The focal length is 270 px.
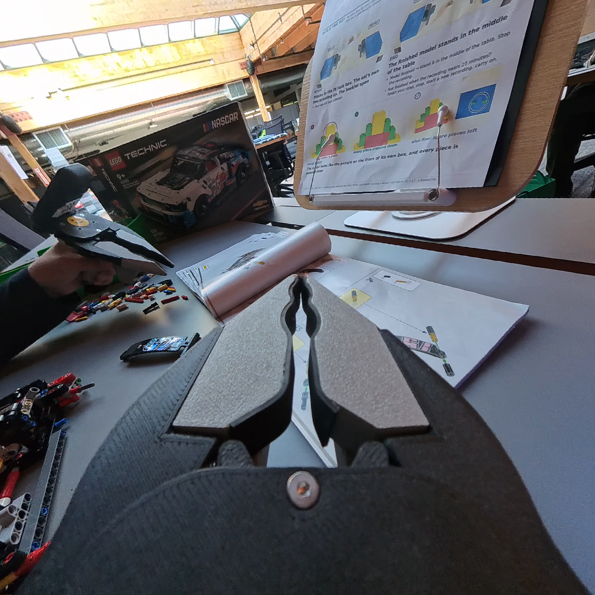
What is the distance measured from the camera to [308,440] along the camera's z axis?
17.8 centimetres

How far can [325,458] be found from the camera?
6.54 inches

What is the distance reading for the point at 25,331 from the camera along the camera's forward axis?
1.328 feet

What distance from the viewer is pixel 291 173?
12.858ft

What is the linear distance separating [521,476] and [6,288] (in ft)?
1.96

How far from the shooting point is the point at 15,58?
4986 mm

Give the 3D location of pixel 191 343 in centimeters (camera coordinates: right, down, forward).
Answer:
(-12.4, 5.4, 31.7)

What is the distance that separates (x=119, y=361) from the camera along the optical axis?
34.2cm

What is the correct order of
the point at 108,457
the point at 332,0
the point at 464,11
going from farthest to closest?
the point at 332,0, the point at 464,11, the point at 108,457

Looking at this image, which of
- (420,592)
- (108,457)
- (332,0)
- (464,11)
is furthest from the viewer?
(332,0)

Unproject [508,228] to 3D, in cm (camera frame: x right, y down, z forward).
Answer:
(25.9, -8.5, 33.0)

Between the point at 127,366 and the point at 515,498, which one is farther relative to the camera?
the point at 127,366

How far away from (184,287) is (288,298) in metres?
0.42

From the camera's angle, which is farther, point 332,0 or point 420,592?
point 332,0

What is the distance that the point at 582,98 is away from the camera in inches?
44.42

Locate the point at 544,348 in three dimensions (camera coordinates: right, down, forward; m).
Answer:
(0.172, 0.036, 0.185)

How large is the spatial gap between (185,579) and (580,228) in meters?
0.42

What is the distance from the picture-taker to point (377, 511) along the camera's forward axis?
4.6 cm

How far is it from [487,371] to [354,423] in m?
0.17

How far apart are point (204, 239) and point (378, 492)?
746 mm

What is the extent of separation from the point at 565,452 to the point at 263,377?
0.17 meters

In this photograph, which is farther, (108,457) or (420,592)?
(108,457)

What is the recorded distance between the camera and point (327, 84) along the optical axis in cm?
40.8
